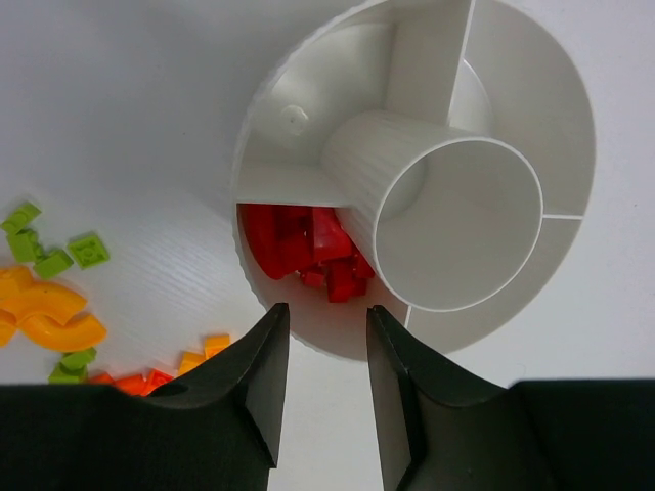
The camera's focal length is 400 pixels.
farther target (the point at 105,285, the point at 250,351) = the point at 105,285
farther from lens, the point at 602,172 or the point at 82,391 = the point at 602,172
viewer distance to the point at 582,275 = 31.4 centimetres
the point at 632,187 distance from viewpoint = 29.1 centimetres
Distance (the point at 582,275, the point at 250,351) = 30.6 centimetres
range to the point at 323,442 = 32.4 centimetres
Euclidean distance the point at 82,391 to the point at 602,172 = 32.9 centimetres
